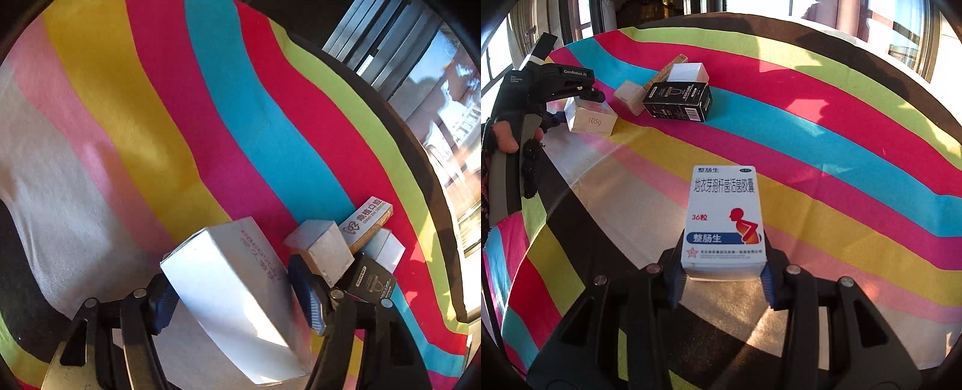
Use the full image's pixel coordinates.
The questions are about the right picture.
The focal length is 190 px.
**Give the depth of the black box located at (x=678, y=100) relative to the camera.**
201 millimeters

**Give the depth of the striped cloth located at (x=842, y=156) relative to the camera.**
182 millimeters

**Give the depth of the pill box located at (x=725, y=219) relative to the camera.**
97 millimeters

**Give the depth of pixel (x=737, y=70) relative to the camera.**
232 millimeters

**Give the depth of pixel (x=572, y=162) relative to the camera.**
187 millimeters

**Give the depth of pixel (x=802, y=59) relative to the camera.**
195 millimeters

